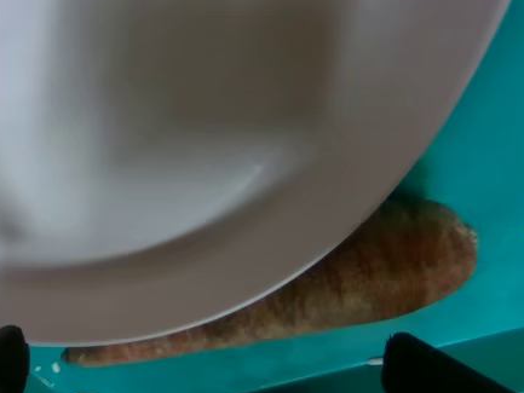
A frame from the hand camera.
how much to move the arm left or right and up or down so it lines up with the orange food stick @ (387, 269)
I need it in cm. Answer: right by 3.8 cm, up by 2.6 cm
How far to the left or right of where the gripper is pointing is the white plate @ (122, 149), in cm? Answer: left by 2.0 cm
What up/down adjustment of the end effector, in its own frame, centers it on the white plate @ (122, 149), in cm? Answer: up by 4.2 cm
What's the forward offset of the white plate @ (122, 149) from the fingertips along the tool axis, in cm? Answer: 2.4 cm
